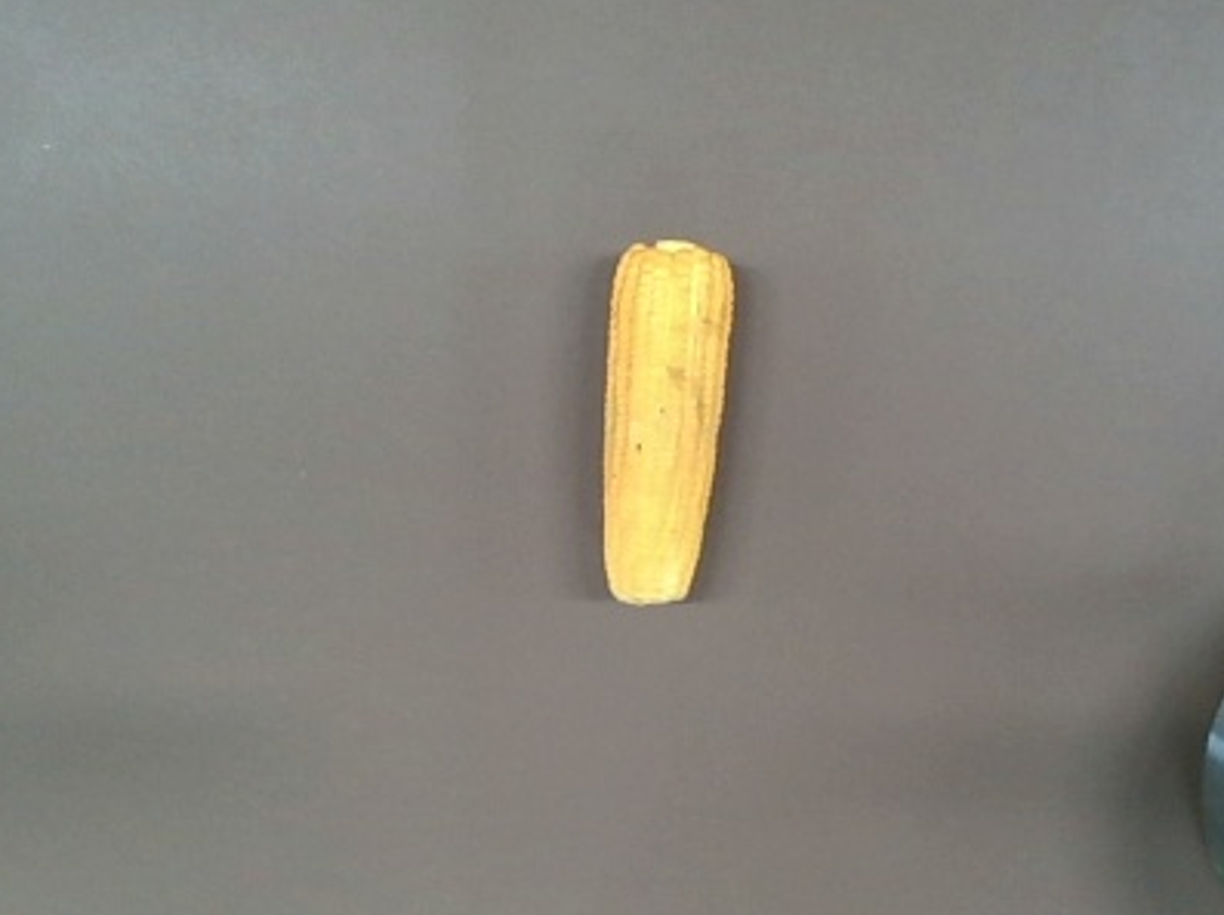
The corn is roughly 5cm across.
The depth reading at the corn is 49cm.
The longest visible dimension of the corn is 15cm.
